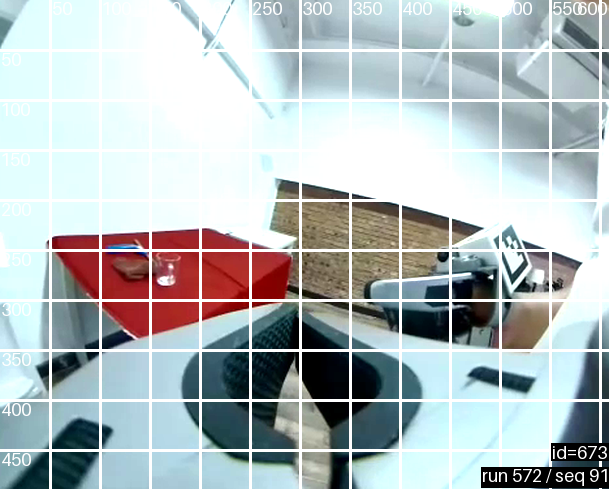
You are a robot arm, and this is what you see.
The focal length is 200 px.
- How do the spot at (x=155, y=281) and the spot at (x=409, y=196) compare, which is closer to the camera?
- the spot at (x=155, y=281)
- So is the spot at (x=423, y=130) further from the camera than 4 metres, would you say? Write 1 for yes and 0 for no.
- 0
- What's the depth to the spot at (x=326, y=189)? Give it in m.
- 2.33 metres
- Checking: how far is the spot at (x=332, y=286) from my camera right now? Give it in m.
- 2.45 metres
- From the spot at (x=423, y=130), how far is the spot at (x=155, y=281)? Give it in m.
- 2.79 metres
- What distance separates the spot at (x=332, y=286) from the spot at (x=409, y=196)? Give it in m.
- 1.41 metres
